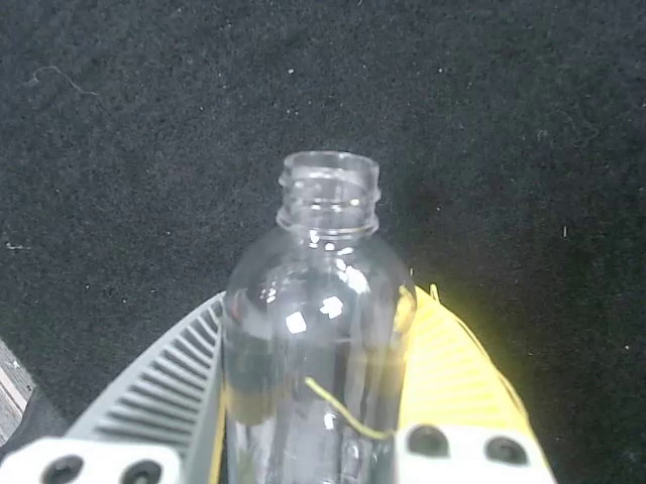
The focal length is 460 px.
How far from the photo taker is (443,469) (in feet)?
0.234

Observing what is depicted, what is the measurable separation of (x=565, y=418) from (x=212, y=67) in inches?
6.30

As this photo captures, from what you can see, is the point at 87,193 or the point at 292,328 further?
the point at 87,193

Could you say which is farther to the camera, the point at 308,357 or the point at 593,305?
the point at 593,305

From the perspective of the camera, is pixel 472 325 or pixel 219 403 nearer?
pixel 219 403

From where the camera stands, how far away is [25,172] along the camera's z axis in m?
0.156

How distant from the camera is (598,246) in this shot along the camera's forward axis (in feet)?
0.455

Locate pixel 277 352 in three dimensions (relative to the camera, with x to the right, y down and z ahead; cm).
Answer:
(-0.7, 2.4, 9.4)

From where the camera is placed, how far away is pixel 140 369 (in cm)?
9.3

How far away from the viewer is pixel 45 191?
156 mm

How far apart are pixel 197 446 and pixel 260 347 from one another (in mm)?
22

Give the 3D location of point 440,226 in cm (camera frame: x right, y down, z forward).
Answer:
(4.0, -0.3, 14.3)

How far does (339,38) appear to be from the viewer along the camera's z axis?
136 millimetres

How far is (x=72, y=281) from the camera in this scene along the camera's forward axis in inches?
6.36

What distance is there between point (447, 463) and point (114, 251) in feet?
0.415

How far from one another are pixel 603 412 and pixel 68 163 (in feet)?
0.635

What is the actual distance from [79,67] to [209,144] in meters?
0.048

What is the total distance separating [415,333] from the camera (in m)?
0.107

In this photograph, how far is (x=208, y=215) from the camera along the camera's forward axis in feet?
0.495

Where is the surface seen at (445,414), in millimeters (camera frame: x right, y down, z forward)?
(25, 34, 87)

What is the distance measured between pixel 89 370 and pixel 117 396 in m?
0.094
